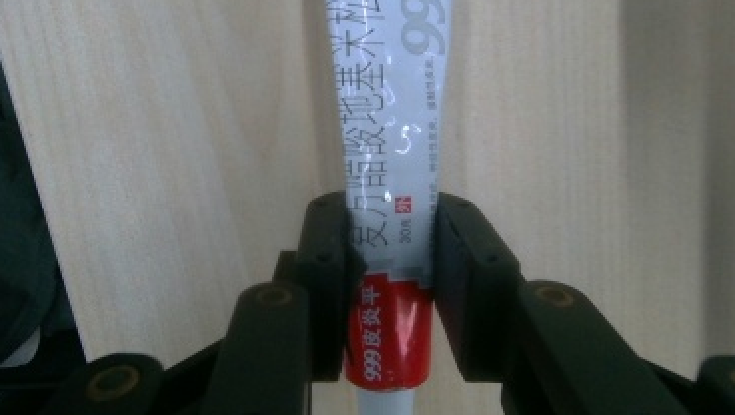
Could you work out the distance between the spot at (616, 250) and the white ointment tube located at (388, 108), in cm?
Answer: 8.3 centimeters
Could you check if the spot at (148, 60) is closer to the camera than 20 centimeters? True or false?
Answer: True
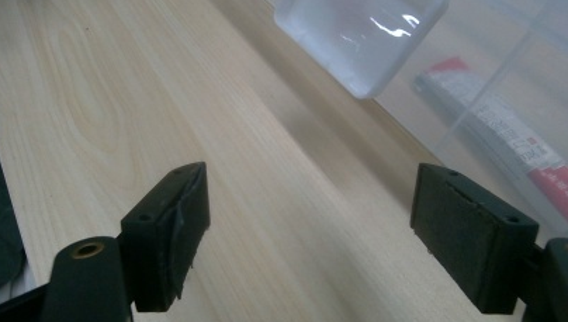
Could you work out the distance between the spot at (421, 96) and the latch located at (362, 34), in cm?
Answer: 8.1 centimeters
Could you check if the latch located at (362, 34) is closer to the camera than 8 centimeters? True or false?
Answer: False
